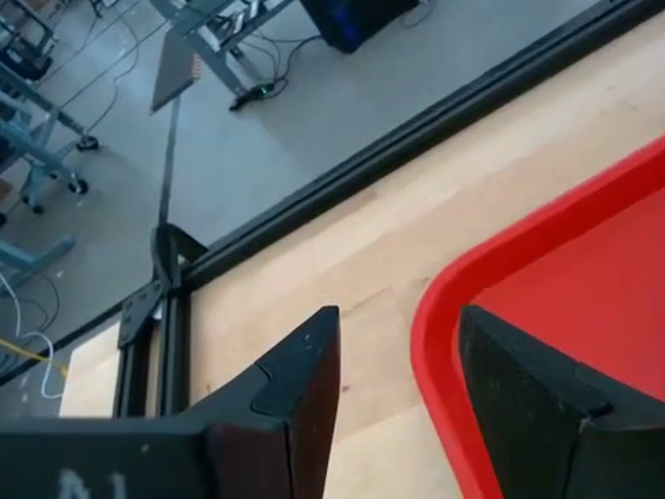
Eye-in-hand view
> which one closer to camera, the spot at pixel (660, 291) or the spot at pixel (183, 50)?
Should be the spot at pixel (660, 291).
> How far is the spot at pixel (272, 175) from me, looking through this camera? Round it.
2.2 m from the camera.
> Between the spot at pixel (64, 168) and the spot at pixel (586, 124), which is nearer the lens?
That would be the spot at pixel (586, 124).
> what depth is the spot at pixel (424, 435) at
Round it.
0.3 m, roughly.
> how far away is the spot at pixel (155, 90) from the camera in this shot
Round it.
Depth: 3.7 m.
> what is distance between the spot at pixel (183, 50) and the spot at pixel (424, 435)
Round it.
Best guess: 4.0 m.
